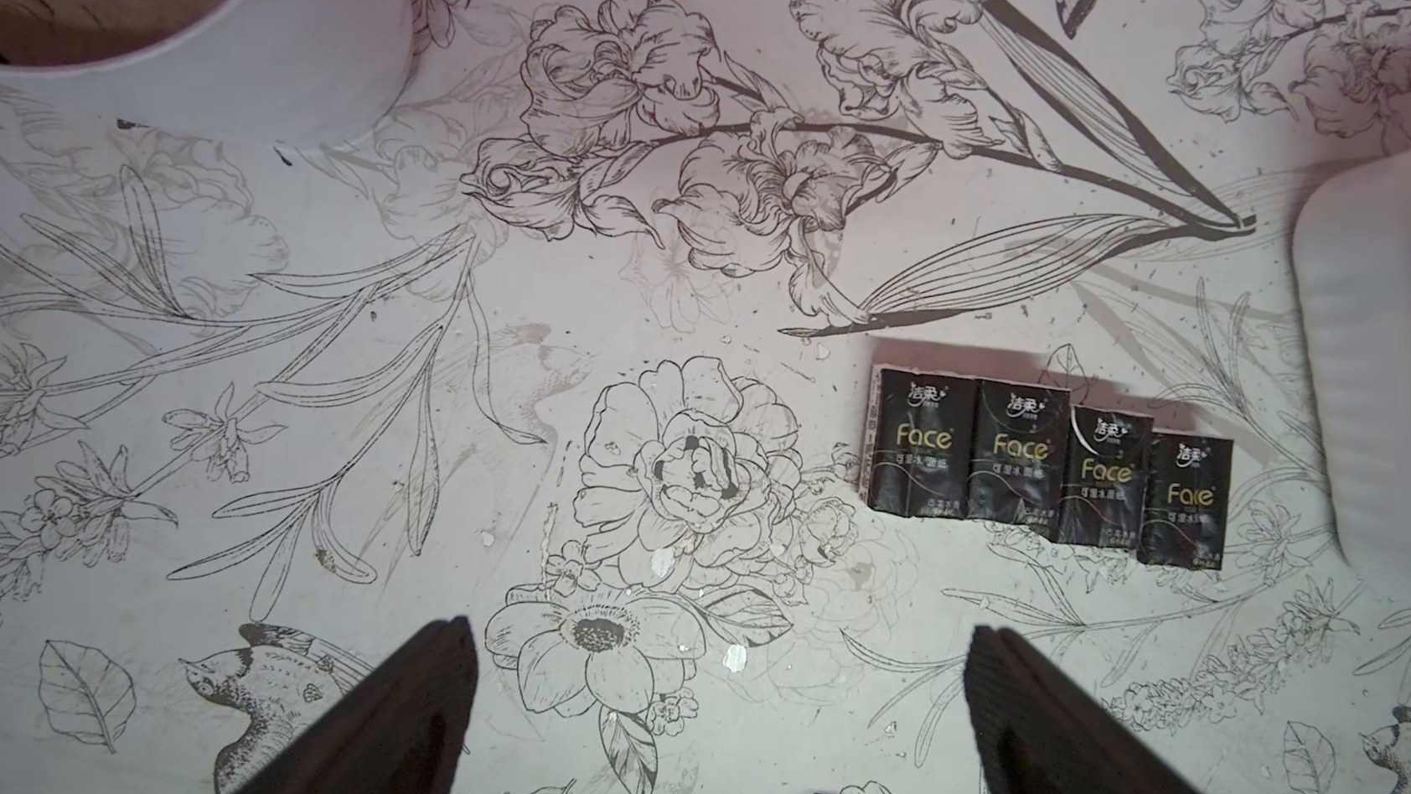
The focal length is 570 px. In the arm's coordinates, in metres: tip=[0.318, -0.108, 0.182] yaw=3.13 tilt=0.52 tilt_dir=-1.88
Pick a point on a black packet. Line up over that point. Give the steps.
Black packet: pixel (1183, 505)
Going straight down, the gripper lands at: (669, 464)
Offset right in the picture ≈ 0.247 m
Offset up in the picture ≈ -0.022 m
Picture right, in the arm's axes = (cos(yaw), sin(yaw)) = (cos(3.13), sin(3.13)) = (-1.000, 0.012)
Picture up, in the arm's axes = (-sin(yaw), cos(yaw)) = (-0.012, -1.000)
Move = offset right × picture right + offset up × picture up = 0.247 × (-1.000, 0.012) + (-0.022) × (-0.012, -1.000) = (-0.247, 0.025) m
New position = tip + move = (0.318, -0.108) + (-0.247, 0.025) = (0.071, -0.083) m
Distance to move = √((-0.247)² + 0.025²) = 0.248 m
Lined up already (within 0.02 m)? 0.248 ≥ 0.02, so no
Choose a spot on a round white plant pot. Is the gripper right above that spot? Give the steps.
Round white plant pot: pixel (290, 65)
Going straight down, the gripper lands at: (669, 464)
Offset right in the picture ≈ -0.118 m
Offset up in the picture ≈ 0.130 m
Picture right, in the arm's axes = (cos(yaw), sin(yaw)) = (cos(3.13), sin(3.13)) = (-1.000, 0.012)
Picture up, in the arm's axes = (-sin(yaw), cos(yaw)) = (-0.012, -1.000)
Move = offset right × picture right + offset up × picture up = -0.118 × (-1.000, 0.012) + 0.130 × (-0.012, -1.000) = (0.116, -0.131) m
New position = tip + move = (0.318, -0.108) + (0.116, -0.131) = (0.434, -0.239) m
Distance to move = √(0.116² + (-0.131)²) = 0.175 m
Lined up (within 0.02 m)? 0.175 ≥ 0.02, so no
